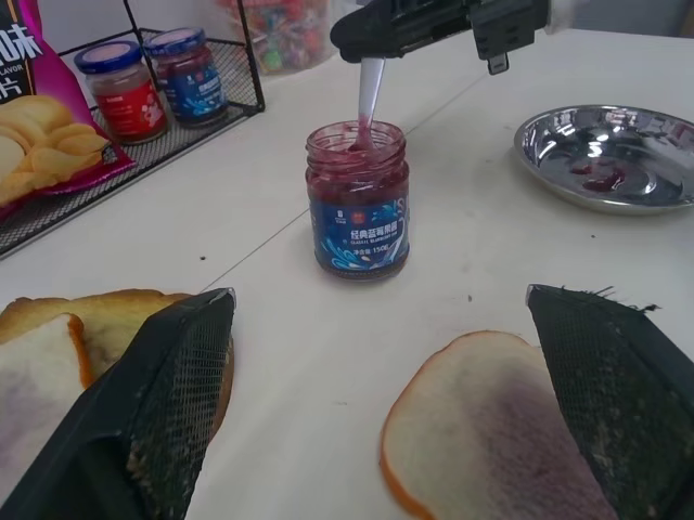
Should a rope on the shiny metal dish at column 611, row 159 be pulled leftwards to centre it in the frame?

Yes

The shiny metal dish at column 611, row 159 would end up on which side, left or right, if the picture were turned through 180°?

Left

